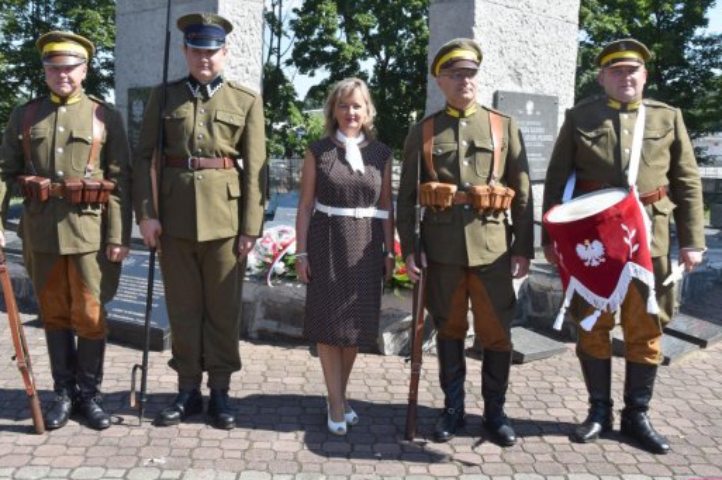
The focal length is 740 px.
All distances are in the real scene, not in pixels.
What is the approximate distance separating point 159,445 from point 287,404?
871 mm

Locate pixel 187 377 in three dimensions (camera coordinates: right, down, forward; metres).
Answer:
(-0.92, 0.73, 3.90)

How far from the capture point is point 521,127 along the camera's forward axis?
5.84 metres

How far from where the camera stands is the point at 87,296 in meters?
3.71

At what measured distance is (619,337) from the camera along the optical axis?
5365mm

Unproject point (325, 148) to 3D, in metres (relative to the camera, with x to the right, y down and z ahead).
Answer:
(-0.18, -0.46, 3.69)

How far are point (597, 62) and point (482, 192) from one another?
0.97 metres

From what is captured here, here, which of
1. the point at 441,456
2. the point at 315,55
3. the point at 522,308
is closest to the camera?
the point at 441,456

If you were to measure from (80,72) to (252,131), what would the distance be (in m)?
0.94

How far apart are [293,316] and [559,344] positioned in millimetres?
1946

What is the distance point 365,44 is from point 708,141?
47.2 m

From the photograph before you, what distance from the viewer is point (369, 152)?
12.1 feet

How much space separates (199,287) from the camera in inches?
151

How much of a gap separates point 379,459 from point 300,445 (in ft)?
1.34

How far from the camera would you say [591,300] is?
142 inches

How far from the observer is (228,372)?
3.90 metres

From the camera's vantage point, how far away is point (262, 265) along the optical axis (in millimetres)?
5677

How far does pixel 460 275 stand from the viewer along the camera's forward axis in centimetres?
371

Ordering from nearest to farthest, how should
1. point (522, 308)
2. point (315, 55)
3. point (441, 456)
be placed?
point (441, 456) → point (522, 308) → point (315, 55)

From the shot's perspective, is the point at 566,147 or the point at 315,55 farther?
the point at 315,55

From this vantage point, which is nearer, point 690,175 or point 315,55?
point 690,175

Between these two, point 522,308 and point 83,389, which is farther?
point 522,308

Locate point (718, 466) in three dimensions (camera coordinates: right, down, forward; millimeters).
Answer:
(1690, 1071, 3595)
